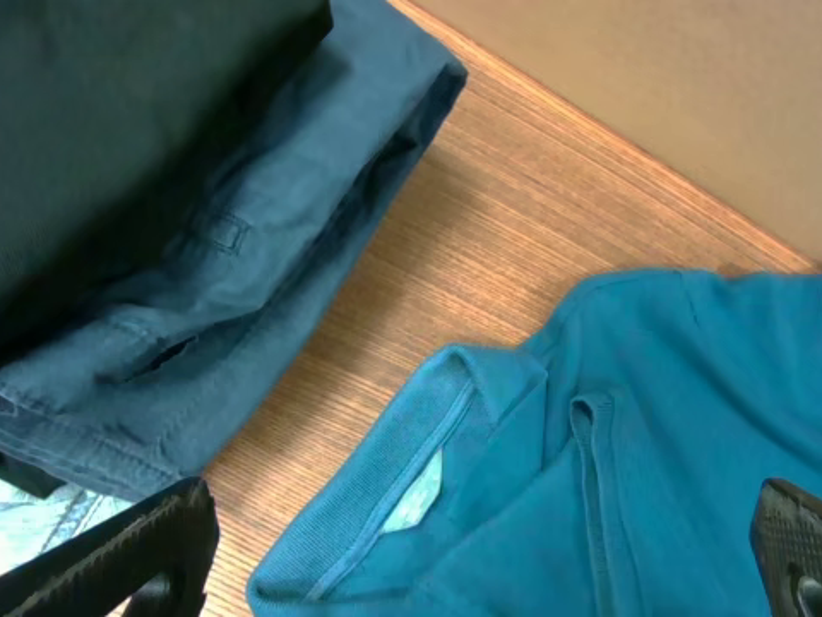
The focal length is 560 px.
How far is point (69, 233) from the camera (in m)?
0.170
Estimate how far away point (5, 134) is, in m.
0.168
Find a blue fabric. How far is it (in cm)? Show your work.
Location: (117, 408)
Endpoints: (36, 464), (449, 54)
Size in the image = √((449 − 36)² + (464 − 54)²) = 582 px
Actual size ≈ 22.8 cm
Depth = focal length × actual size / size in the image = 560 × 22.8 / 582 = 21.9 cm
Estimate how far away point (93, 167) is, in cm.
17.4
